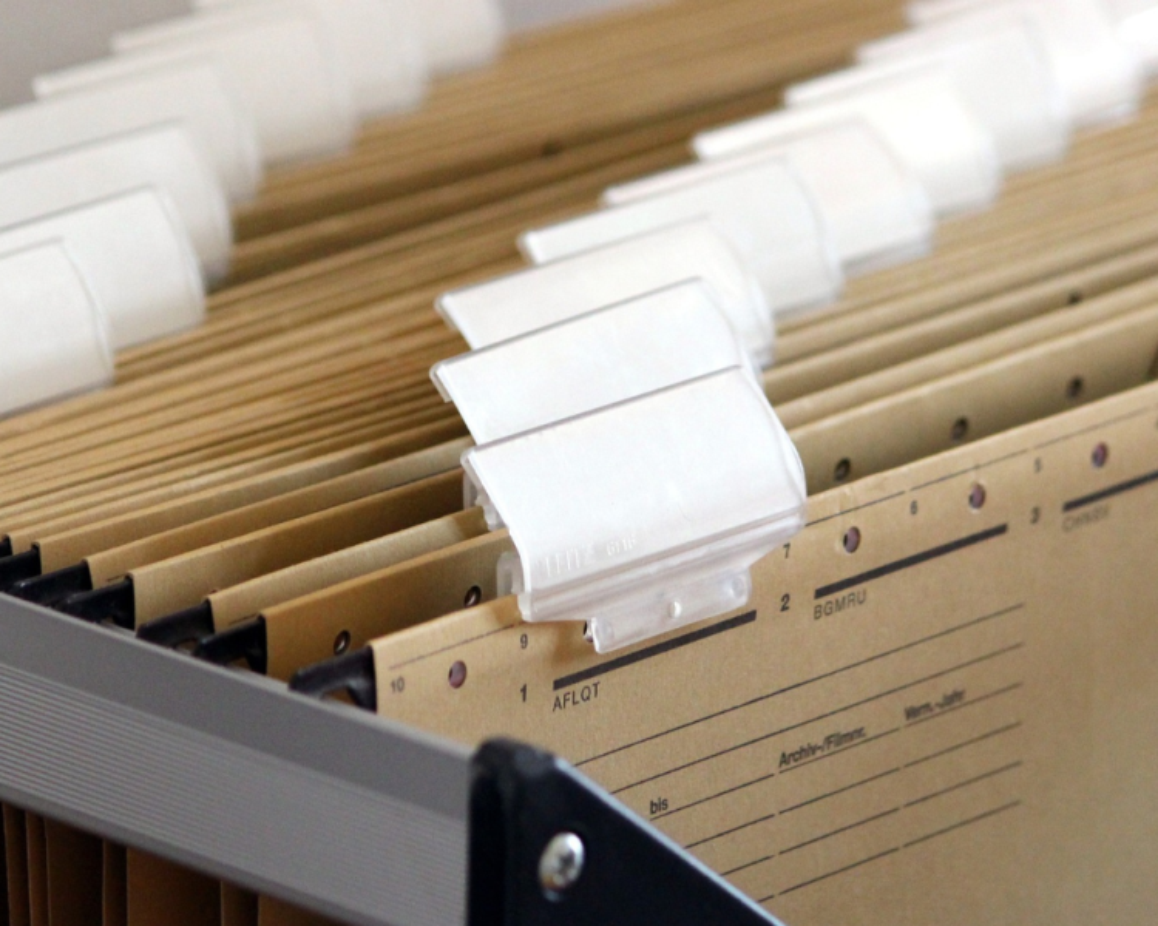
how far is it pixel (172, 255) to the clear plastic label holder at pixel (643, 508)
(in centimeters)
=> 15.0
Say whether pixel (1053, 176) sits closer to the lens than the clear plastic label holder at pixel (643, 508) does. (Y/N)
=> N.
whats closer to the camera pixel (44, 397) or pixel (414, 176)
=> pixel (44, 397)
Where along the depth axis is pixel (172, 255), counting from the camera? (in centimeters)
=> 52.3
